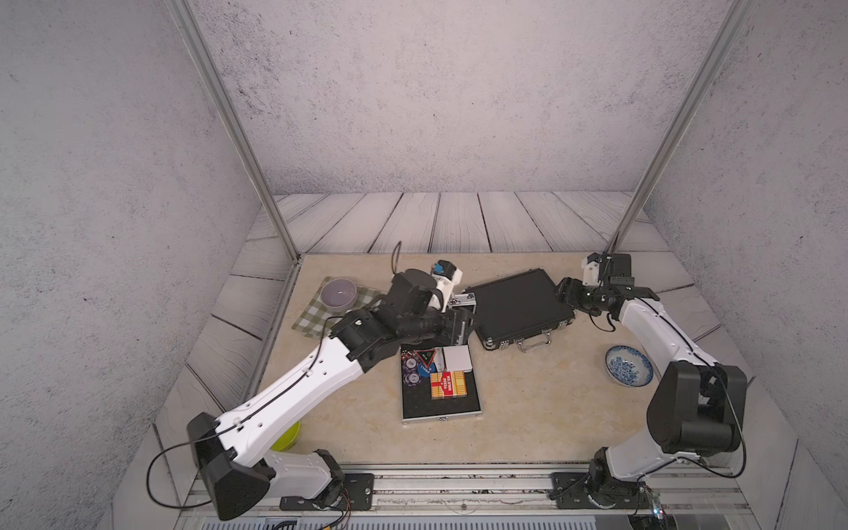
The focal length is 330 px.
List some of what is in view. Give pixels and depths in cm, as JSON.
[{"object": "aluminium front rail", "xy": [452, 493], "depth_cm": 75.7}, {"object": "blue white patterned bowl", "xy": [622, 365], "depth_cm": 93.4}]
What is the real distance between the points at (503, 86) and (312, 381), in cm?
81.2
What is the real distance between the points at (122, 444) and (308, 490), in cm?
33.3
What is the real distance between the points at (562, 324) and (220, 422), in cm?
86.7
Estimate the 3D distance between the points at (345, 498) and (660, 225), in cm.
111.5
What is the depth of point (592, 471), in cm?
68.7
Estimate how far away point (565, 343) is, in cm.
99.2
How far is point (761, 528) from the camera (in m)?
0.705
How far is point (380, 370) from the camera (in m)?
0.940
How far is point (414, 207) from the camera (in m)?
1.127
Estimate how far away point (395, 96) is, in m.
0.860
